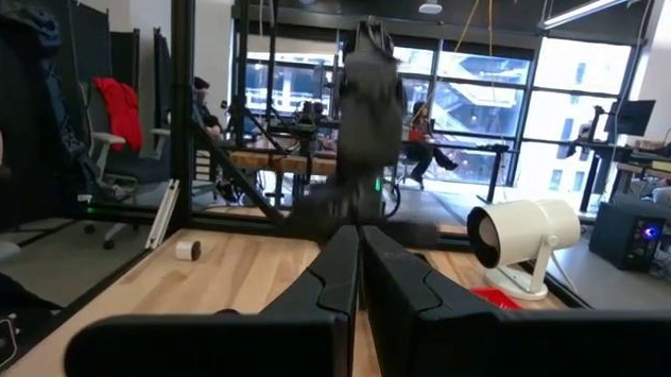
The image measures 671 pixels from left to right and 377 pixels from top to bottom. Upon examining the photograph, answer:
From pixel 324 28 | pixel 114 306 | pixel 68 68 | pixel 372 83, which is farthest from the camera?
pixel 324 28

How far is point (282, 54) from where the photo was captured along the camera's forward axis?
12.858 feet

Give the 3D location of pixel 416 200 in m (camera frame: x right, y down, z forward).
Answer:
(0.902, 0.129, 3.874)

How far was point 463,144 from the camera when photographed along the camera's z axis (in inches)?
164.60

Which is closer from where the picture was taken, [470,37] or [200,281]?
[200,281]

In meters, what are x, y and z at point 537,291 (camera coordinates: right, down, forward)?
(0.339, 0.173, 0.581)

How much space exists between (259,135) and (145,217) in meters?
1.45

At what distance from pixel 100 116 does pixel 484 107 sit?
3911mm

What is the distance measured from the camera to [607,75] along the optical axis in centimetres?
401.3

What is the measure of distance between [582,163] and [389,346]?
4638 mm

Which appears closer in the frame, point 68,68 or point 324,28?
point 68,68

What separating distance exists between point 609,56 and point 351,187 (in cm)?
502.2

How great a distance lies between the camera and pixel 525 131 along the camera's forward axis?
13.700 feet

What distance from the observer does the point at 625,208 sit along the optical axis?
9.157 ft

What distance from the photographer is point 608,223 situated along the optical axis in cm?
291.0

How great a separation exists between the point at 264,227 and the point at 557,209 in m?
0.56

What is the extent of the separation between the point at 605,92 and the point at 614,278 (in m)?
2.58

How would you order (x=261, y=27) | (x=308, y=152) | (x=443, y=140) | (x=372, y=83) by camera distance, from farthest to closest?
(x=443, y=140), (x=261, y=27), (x=308, y=152), (x=372, y=83)

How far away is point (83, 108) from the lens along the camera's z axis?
8.142 ft

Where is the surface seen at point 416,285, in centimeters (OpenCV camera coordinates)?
(1.6, 1.9, 6.8)

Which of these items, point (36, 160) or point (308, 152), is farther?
point (308, 152)

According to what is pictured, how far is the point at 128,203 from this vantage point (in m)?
0.79

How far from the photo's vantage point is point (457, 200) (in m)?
4.04
